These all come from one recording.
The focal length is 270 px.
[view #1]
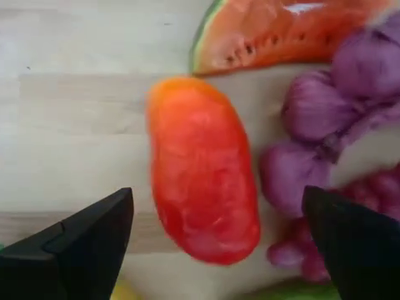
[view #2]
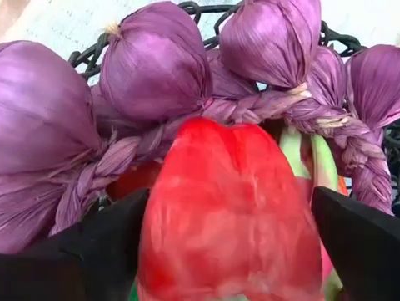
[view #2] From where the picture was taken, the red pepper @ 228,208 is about 4in away.
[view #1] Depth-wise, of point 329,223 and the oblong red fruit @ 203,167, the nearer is point 329,223.
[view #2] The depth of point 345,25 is 12in.
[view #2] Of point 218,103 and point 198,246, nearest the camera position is point 198,246.
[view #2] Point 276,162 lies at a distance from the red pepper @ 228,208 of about 1in.
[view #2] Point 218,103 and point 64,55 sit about 7in from each other.
